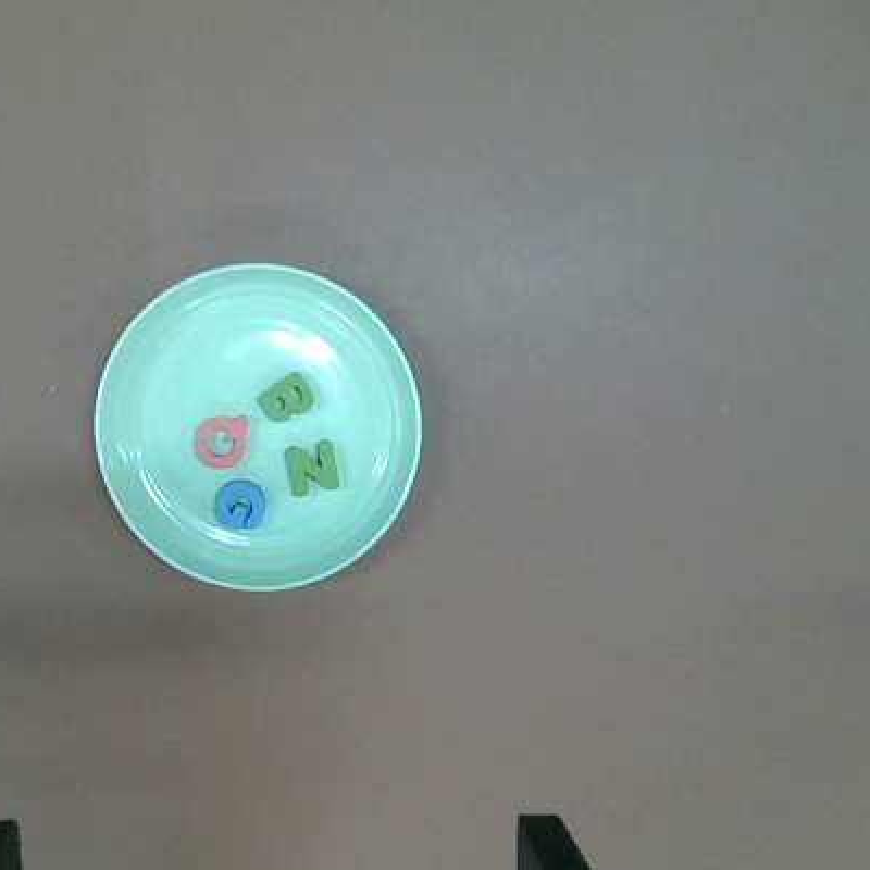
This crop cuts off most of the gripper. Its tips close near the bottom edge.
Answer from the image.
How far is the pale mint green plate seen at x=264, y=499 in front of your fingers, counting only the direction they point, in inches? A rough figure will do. roughly 15 in
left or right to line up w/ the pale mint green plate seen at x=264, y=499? left
